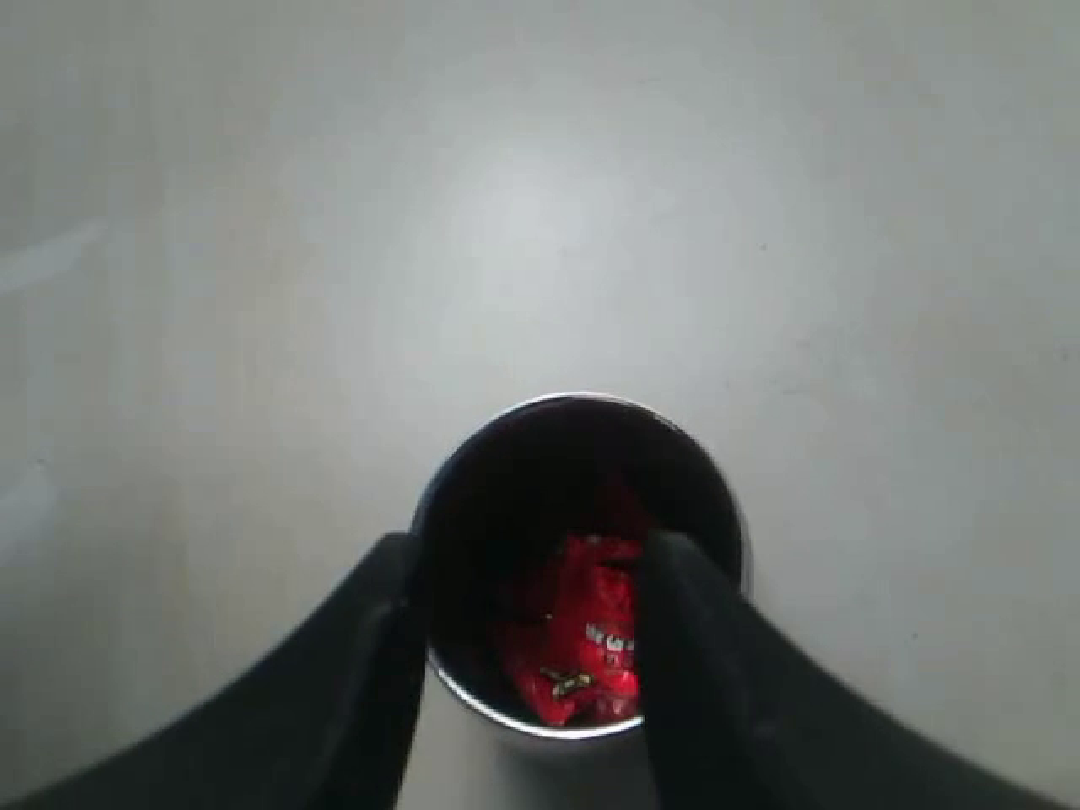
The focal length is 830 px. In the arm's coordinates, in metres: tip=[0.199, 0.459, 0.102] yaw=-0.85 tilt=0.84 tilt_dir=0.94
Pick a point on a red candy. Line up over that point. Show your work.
Red candy: pixel (583, 650)
Where the gripper would land: (601, 653)
Error right in the image ≈ -0.004 m
Error up in the image ≈ 0.000 m
Image right, in the arm's axes = (cos(yaw), sin(yaw)) = (cos(-0.85), sin(-0.85)) = (0.660, -0.751)
Image up, in the arm's axes = (-sin(yaw), cos(yaw)) = (0.751, 0.660)
Move = error right × image right + error up × image up = -0.004 × (0.660, -0.751) + 0.000 × (0.751, 0.660) = (-0.003, 0.003) m
Target = tip + move = (0.199, 0.459) + (-0.003, 0.003) = (0.196, 0.462) m
Length of the move = √((-0.003)² + 0.003²) = 0.004 m
Lined up already (within 0.02 m)? 0.004 < 0.02, so yes
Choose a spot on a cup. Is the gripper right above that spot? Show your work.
Cup: pixel (574, 405)
Where the gripper would land: (601, 653)
Error right in the image ≈ 0.000 m
Error up in the image ≈ 0.047 m
Image right, in the arm's axes = (cos(yaw), sin(yaw)) = (cos(-0.85), sin(-0.85)) = (0.660, -0.751)
Image up, in the arm's axes = (-sin(yaw), cos(yaw)) = (0.751, 0.660)
Move = error right × image right + error up × image up = 0.000 × (0.660, -0.751) + 0.047 × (0.751, 0.660) = (0.035, 0.031) m
Target = tip + move = (0.199, 0.459) + (0.035, 0.031) = (0.234, 0.490) m
Length of the move = √(0.035² + 0.031²) = 0.047 m
Lined up (within 0.02 m)? 0.047 ≥ 0.02, so no
